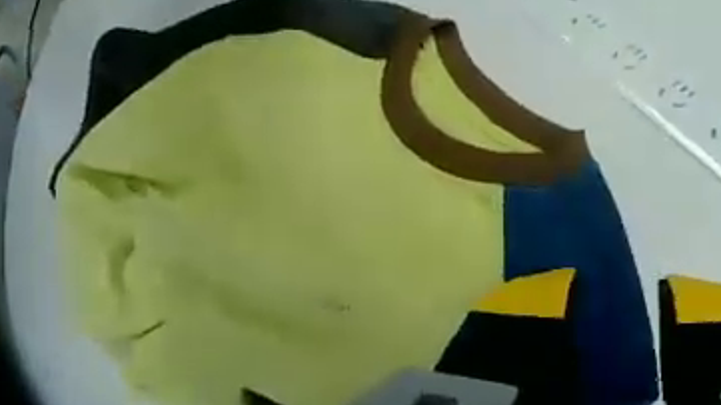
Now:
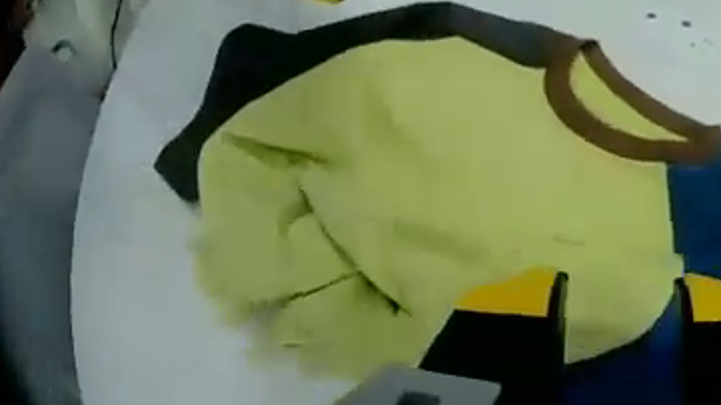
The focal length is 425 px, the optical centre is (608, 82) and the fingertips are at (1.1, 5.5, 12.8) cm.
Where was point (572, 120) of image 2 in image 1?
[405, 129]
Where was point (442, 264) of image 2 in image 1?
[256, 318]
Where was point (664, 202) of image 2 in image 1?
[497, 237]
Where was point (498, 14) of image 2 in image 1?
out of view
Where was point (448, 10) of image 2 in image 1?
out of view
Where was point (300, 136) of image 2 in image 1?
[140, 157]
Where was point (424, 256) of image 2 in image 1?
[240, 307]
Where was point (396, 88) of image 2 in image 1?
[233, 95]
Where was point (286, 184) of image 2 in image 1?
[120, 216]
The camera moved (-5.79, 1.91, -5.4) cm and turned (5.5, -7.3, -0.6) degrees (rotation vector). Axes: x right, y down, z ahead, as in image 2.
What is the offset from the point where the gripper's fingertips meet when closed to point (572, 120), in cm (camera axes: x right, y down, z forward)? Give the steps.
Match in image 1: (405, 129)
Lens distortion: too large to triangulate
Depth by eye ~ 26.7 cm
Right of the camera = (x - centre x) * depth / focal length = (572 - 608) * 26.7 / 425 = -2.3 cm
Down from the camera = (y - centre y) * depth / focal length = (120 - 82) * 26.7 / 425 = 2.4 cm
From the fingertips = (right, down, depth) - fingertips = (-2.3, 2.4, 26.7) - (1.1, 5.5, 12.8) = (-3.4, -3.1, 13.9) cm
Between the fingers? no
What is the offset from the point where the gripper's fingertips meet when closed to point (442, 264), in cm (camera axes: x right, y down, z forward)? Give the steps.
Match in image 1: (256, 318)
Lens distortion: too large to triangulate
Depth by eye ~ 14.3 cm
Right of the camera ~ -6.4 cm
Down from the camera ~ 7.0 cm
From the fingertips = (right, down, depth) - fingertips = (-6.4, 7.0, 14.3) - (1.1, 5.5, 12.8) = (-7.5, 1.5, 1.5) cm
Between the fingers? no
